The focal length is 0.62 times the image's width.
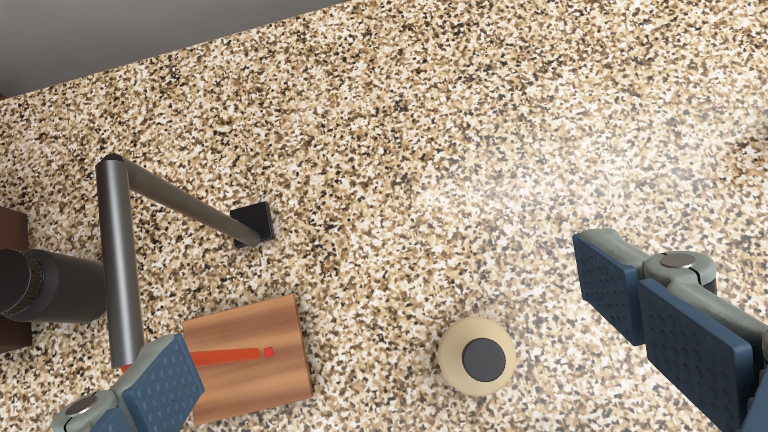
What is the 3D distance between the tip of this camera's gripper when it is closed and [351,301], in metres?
0.42

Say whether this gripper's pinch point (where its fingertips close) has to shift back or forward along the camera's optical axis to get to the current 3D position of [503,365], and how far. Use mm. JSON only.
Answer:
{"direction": "forward", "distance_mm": 188}

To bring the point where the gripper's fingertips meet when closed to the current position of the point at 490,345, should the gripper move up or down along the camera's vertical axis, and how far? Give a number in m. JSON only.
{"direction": "down", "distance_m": 0.062}

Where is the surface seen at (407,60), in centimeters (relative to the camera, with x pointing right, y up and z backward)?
(3.2, 21.0, -65.1)

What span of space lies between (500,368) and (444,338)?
0.09 meters

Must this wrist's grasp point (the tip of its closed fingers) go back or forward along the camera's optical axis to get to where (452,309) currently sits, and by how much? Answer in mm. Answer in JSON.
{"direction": "forward", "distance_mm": 396}

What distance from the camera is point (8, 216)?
628 mm

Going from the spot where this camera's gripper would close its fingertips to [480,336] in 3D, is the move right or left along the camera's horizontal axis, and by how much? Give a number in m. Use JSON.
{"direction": "right", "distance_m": 0.084}

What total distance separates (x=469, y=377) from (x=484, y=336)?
37mm

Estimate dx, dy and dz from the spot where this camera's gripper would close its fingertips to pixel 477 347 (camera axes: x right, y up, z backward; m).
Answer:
(0.071, -0.064, -0.193)

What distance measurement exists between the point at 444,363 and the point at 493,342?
8.1cm

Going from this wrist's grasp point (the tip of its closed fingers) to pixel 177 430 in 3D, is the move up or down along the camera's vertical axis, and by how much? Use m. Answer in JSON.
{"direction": "down", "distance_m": 0.034}

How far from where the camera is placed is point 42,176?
2.209 feet

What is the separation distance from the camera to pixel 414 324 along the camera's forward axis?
56.6 centimetres

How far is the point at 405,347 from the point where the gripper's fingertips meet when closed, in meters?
0.41

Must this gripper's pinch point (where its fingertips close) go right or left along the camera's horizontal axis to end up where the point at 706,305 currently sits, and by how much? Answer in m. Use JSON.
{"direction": "right", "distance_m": 0.072}

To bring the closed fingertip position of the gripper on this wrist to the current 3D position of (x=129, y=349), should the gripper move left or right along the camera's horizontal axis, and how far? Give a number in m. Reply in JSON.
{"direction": "left", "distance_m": 0.159}

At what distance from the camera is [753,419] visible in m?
0.07

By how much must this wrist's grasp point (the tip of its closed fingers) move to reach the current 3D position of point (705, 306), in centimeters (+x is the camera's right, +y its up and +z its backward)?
(7.1, 1.5, 6.4)

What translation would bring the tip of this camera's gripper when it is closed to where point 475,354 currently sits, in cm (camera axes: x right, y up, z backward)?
(7.0, -6.9, -19.2)
